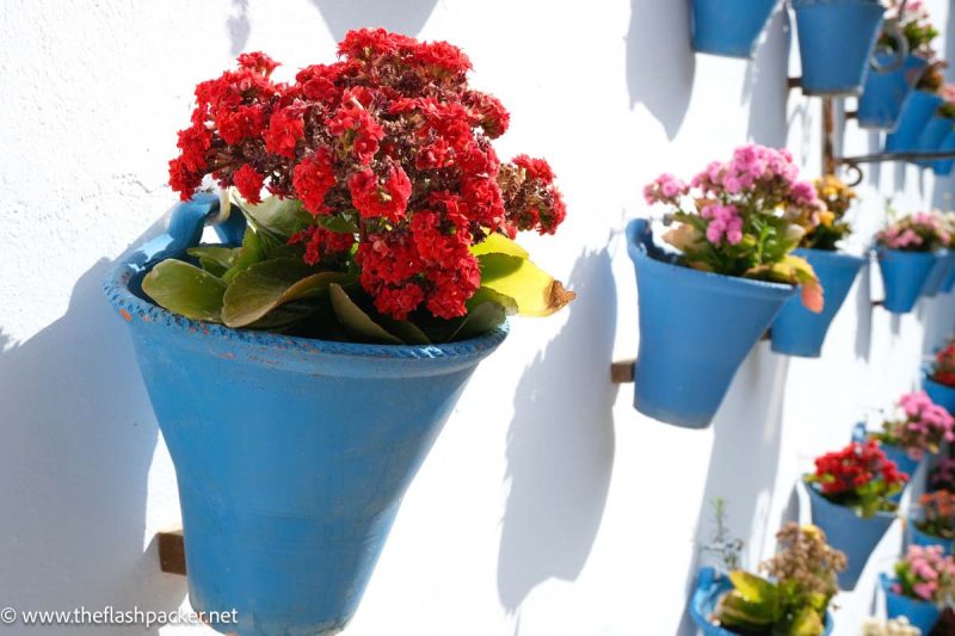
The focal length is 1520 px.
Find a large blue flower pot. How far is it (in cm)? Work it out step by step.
Location: (284, 448)
Endpoints: (177, 208), (352, 612)
Apparent size = √((352 - 177)² + (612 - 208)²) = 440 px
True size ≈ 22.4 cm
Distance from the camera = focal length × true size / apparent size = 1520 × 22.4 / 440 = 77.4 cm
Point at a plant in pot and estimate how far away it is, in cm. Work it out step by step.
Location: (718, 277)
Endpoints: (658, 418), (770, 148)
Apparent size = √((770 - 658)² + (418 - 148)²) = 292 px
True size ≈ 26.3 cm
Distance from the camera = focal length × true size / apparent size = 1520 × 26.3 / 292 = 136.9 cm
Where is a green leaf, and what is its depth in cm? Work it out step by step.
Location: (272, 289)
Endpoints: (223, 304), (346, 275)
Apparent size = √((346 - 223)² + (304 - 275)²) = 126 px
True size ≈ 6.2 cm
Distance from the camera = focal length × true size / apparent size = 1520 × 6.2 / 126 = 74.8 cm
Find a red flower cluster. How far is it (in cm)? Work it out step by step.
Location: (374, 161)
Endpoints: (198, 97), (553, 229)
Apparent size = √((553 - 198)² + (229 - 97)²) = 379 px
True size ≈ 18.3 cm
Distance from the camera = focal length × true size / apparent size = 1520 × 18.3 / 379 = 73.4 cm
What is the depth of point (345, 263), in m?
0.794
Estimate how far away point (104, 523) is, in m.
0.856
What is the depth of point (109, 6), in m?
0.819
